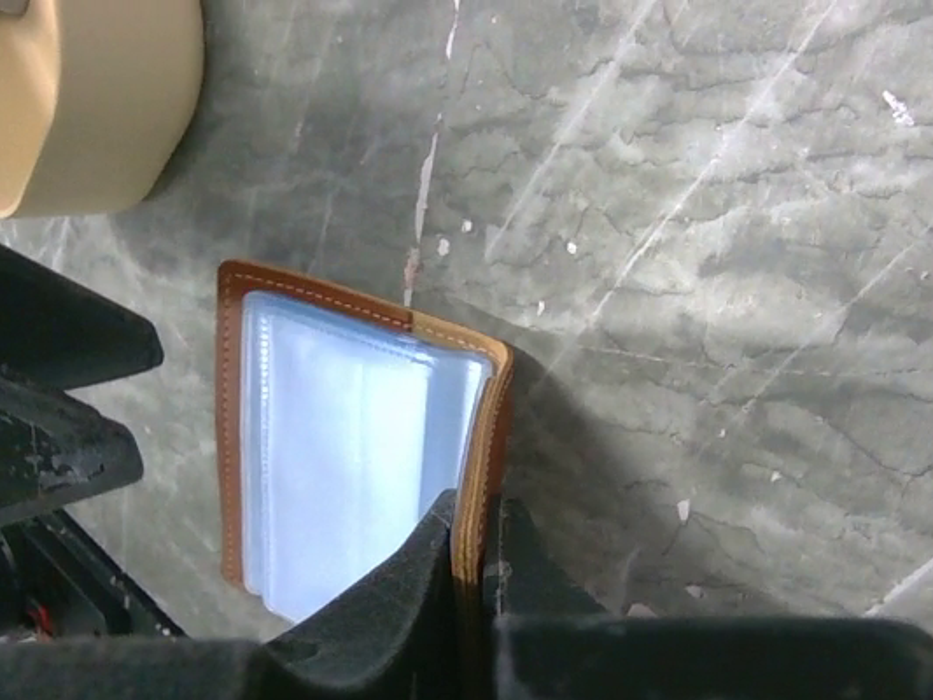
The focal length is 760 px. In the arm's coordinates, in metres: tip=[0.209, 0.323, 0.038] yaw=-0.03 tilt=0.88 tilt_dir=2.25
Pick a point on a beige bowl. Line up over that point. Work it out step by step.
Beige bowl: pixel (60, 86)
Where the gripper would land: (570, 474)
Gap right in the picture ≈ -0.120 m
Gap up in the picture ≈ 0.089 m
Picture right, in the arm's axes = (cos(yaw), sin(yaw)) = (cos(-0.03), sin(-0.03)) = (1.000, -0.030)
Picture up, in the arm's axes = (-sin(yaw), cos(yaw)) = (0.030, 1.000)
Move = gap right × picture right + gap up × picture up = -0.120 × (1.000, -0.030) + 0.089 × (0.030, 1.000) = (-0.117, 0.093) m
Target = tip + move = (0.209, 0.323) + (-0.117, 0.093) = (0.092, 0.416) m
Distance to move = √((-0.117)² + 0.093²) = 0.149 m
Lined up to begin with (within 0.02 m)? 0.149 ≥ 0.02, so no
